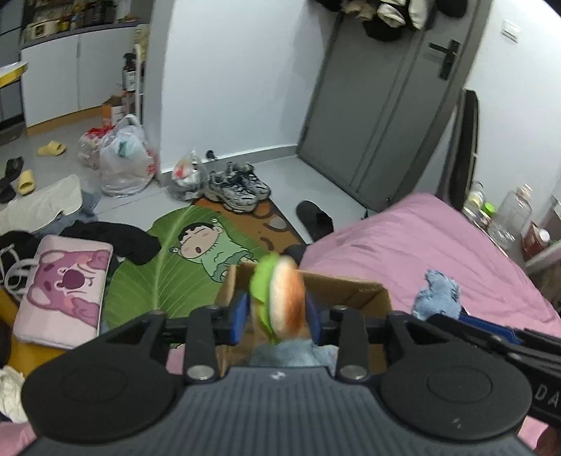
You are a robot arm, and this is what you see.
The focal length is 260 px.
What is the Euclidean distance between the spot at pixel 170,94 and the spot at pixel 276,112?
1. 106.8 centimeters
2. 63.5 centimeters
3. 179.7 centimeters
2
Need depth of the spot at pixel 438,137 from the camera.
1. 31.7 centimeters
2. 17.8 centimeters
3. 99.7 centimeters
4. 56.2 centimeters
3
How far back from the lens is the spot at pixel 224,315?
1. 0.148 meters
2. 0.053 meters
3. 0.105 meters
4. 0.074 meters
3
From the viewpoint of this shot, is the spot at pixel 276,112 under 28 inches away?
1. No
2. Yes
1
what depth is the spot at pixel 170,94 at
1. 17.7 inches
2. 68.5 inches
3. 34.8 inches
3
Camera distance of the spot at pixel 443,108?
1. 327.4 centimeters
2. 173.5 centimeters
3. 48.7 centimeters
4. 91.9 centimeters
4
